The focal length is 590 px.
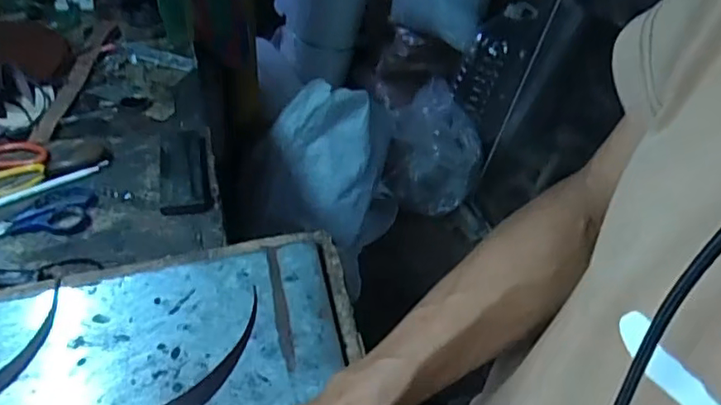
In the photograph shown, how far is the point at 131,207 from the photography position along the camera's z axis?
70.2 cm

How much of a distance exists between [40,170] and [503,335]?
60.4 centimetres

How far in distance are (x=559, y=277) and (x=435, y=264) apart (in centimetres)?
158.2

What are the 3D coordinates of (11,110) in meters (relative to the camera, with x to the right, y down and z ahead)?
(-0.498, -0.132, 0.848)

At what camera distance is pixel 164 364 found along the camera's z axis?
529 mm

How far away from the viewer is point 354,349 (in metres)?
0.547

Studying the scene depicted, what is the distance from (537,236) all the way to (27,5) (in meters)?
1.030

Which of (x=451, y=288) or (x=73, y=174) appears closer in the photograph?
(x=451, y=288)

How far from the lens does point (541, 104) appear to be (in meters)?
1.787

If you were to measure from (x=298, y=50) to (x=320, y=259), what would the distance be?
1756 mm

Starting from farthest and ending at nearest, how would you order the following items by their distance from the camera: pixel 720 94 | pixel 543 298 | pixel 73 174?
1. pixel 73 174
2. pixel 543 298
3. pixel 720 94

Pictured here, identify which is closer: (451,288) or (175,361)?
(451,288)

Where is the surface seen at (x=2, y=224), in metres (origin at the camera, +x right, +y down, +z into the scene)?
(-0.403, 0.025, 0.668)

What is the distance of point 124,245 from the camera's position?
26.05 inches

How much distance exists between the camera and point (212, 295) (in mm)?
576

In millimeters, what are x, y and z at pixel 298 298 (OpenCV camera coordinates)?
(-60, 93, 574)

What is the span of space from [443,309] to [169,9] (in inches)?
30.21

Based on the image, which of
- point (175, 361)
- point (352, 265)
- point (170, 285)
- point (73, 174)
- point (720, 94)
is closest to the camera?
point (720, 94)

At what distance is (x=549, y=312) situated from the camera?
412 mm

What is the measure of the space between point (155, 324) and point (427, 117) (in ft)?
4.343

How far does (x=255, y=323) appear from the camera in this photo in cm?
55.4

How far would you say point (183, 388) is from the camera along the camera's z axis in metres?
0.513
